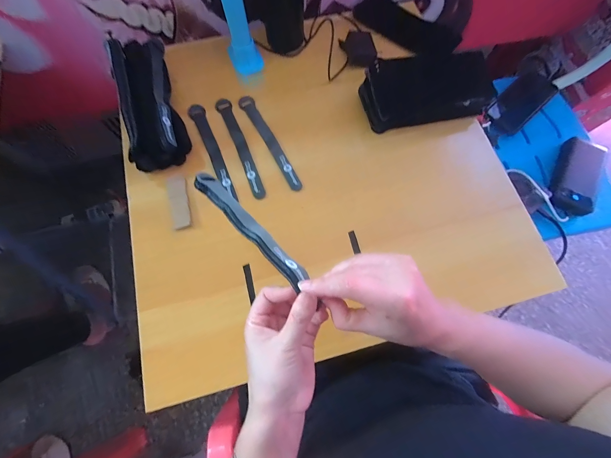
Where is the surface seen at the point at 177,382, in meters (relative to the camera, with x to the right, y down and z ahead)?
(-0.167, 0.200, 0.350)

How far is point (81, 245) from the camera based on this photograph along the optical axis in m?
0.91

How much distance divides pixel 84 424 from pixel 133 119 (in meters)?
0.91

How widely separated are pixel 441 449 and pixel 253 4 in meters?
0.75

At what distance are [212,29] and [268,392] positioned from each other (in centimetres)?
69.5

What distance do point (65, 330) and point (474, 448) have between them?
3.639 feet

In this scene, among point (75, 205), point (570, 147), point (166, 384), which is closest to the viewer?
point (166, 384)

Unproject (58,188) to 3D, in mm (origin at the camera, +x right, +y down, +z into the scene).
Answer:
(-802, -131, 871)

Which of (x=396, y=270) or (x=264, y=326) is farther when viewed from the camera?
(x=264, y=326)

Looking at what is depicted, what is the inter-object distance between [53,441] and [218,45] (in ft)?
3.69

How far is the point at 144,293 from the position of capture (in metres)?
0.38

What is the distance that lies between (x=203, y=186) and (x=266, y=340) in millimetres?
178

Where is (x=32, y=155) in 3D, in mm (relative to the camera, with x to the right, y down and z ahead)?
(-832, -224, 819)

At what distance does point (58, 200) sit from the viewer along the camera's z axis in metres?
0.87

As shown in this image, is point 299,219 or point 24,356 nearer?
point 299,219

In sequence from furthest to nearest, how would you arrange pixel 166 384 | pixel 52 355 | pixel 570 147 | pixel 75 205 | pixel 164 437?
pixel 75 205, pixel 52 355, pixel 164 437, pixel 570 147, pixel 166 384

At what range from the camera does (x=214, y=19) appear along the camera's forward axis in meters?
0.56

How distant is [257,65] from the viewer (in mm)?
506

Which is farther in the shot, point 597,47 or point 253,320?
point 597,47

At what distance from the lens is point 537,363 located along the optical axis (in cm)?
26.9

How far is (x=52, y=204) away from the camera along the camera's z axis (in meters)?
0.86

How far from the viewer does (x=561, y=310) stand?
3.062 ft

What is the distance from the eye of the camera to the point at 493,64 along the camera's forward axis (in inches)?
46.53
